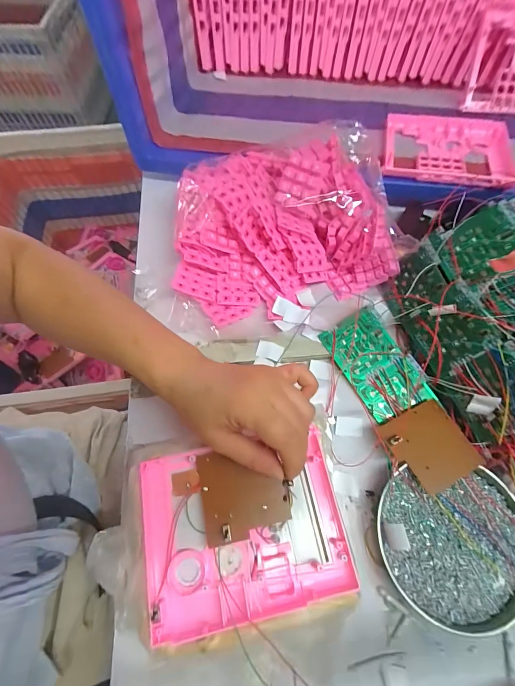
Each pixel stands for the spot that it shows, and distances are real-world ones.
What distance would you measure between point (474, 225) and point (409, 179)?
5.53 inches

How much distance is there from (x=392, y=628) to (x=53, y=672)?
30.7 cm

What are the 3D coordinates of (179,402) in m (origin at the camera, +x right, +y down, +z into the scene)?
(-0.063, 0.049, 0.257)

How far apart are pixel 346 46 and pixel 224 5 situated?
8.27 inches

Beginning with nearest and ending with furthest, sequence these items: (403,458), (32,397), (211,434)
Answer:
(211,434)
(403,458)
(32,397)

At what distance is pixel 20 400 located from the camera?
59.9 cm

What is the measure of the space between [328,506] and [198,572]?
0.123 meters

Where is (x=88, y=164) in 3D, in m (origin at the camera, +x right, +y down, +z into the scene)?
(-0.537, -0.567, 1.027)

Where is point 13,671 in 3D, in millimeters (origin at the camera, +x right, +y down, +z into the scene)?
(-187, 252, 239)

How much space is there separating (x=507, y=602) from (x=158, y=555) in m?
0.299

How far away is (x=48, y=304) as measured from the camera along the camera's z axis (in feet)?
0.956

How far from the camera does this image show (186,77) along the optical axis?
21.60 inches

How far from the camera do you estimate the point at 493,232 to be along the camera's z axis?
313 millimetres

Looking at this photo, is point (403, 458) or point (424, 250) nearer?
point (403, 458)

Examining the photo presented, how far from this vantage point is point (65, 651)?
0.966 ft

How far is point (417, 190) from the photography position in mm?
430

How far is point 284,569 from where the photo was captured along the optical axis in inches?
10.06

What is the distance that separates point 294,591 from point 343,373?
0.209 m

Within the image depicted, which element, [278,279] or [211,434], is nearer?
[211,434]

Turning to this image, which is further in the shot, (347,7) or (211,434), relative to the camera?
(347,7)

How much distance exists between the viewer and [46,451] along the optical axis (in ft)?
1.191

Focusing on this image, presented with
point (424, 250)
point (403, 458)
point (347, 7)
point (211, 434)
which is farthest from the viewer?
point (347, 7)

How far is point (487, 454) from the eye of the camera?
0.977ft
